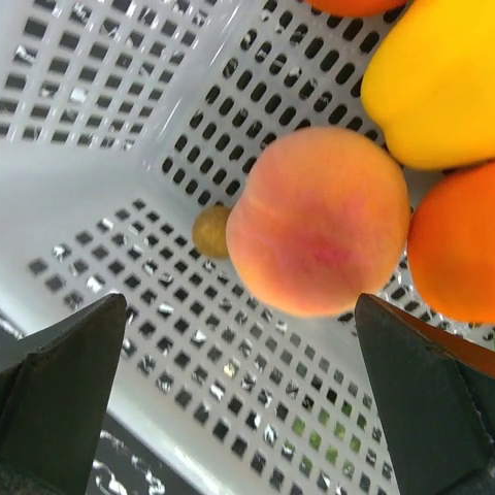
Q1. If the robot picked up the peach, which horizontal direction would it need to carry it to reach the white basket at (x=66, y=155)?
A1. left

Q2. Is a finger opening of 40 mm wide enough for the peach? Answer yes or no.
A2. No

